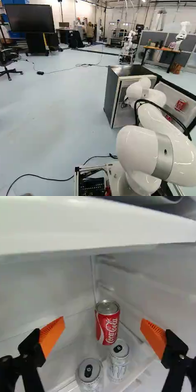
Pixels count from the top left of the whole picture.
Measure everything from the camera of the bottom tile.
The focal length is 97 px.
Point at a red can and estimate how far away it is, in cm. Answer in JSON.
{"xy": [107, 324], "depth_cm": 20.6}
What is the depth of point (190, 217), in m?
0.079
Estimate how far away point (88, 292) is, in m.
0.362
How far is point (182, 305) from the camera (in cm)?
15.2
